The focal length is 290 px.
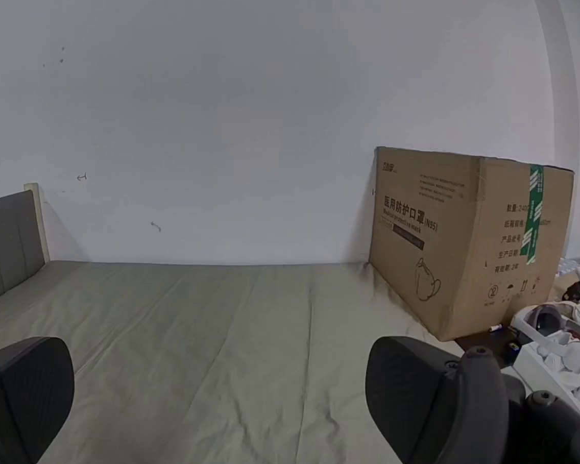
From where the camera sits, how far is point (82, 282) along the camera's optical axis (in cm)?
90.2

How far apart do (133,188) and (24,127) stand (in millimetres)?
647

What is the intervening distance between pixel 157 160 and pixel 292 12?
2.688 ft

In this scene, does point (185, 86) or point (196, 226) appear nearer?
point (185, 86)

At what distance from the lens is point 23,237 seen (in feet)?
2.771

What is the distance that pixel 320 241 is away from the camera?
1.239 m

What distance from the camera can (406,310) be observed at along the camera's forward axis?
898 millimetres

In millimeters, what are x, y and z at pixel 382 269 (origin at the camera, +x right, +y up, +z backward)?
(382, -152, -1160)

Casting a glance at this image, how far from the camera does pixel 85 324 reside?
66.5 cm

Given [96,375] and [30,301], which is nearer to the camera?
[96,375]

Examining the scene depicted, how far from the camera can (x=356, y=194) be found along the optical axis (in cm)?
120.8

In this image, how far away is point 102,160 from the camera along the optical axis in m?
0.989

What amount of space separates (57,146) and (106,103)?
1.007 feet

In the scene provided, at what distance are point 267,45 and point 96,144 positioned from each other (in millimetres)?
815

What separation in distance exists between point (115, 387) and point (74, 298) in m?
0.476

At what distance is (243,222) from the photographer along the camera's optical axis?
3.807ft

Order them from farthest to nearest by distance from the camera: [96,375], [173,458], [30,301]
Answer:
[30,301] → [96,375] → [173,458]

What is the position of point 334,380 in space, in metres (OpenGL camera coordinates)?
(0.113, -0.328, -0.604)

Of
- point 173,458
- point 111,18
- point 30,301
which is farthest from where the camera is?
point 111,18

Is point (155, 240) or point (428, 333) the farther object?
point (155, 240)

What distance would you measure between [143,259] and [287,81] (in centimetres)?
95.4

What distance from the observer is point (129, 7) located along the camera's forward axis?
2.671 ft

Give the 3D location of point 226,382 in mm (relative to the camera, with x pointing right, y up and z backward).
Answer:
(-122, -330, -570)
